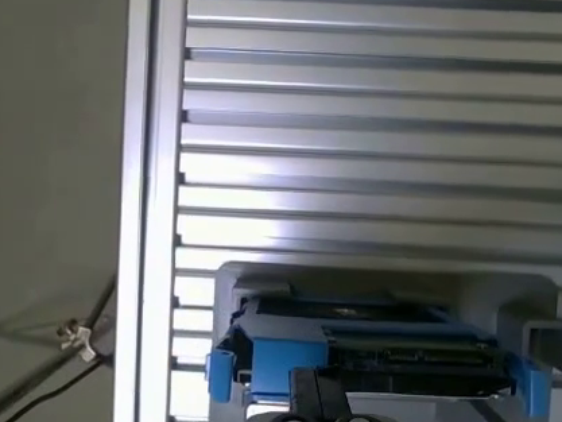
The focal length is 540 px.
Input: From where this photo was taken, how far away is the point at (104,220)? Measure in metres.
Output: 1.165
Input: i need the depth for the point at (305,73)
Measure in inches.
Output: 13.8
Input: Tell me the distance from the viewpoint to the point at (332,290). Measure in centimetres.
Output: 34.3
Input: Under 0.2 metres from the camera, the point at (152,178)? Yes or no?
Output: No
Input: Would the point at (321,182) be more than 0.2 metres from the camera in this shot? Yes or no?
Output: Yes
